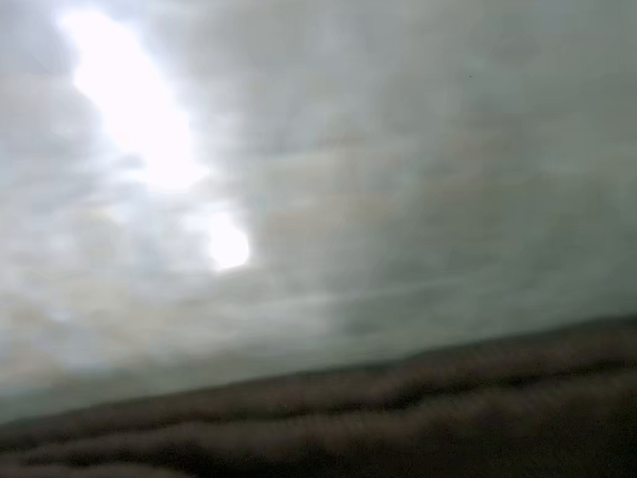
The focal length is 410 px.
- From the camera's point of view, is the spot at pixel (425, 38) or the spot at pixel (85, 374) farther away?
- the spot at pixel (85, 374)
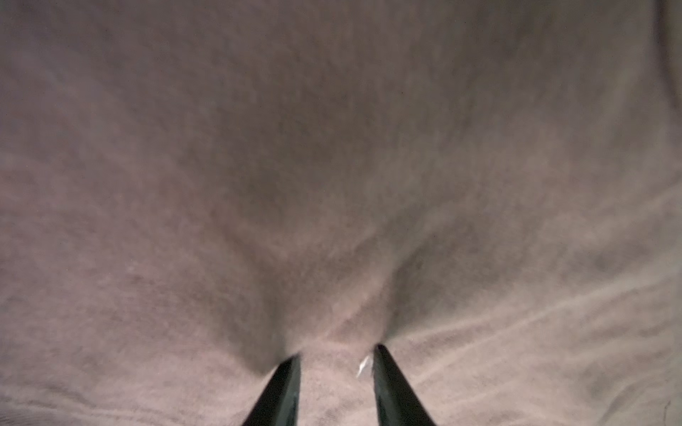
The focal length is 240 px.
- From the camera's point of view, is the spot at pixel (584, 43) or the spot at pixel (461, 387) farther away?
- the spot at pixel (461, 387)
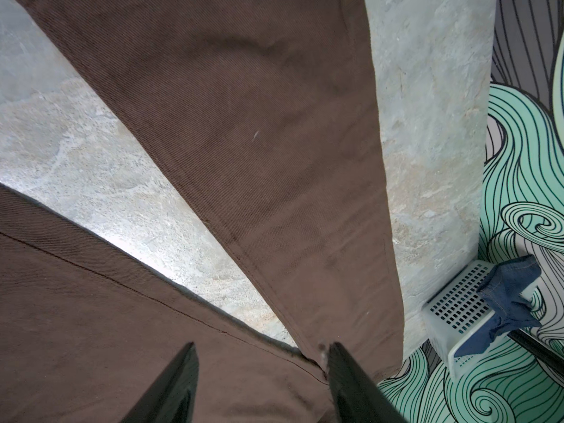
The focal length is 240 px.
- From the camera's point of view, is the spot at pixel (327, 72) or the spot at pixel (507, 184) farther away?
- the spot at pixel (507, 184)
